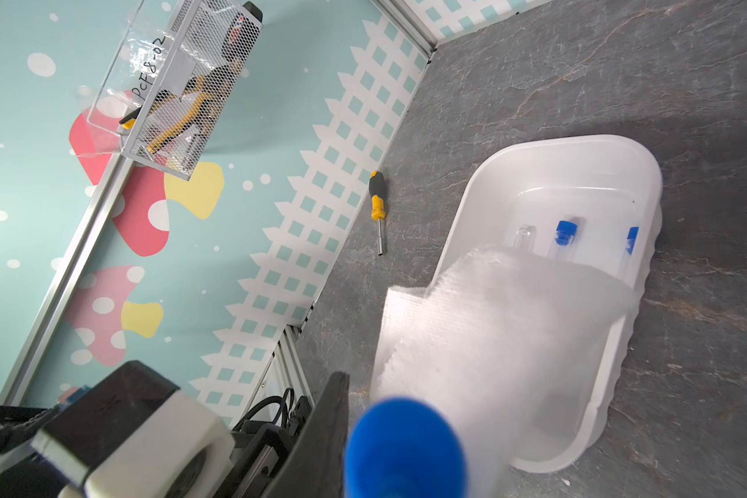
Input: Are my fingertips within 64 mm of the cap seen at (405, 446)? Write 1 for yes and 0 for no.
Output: 1
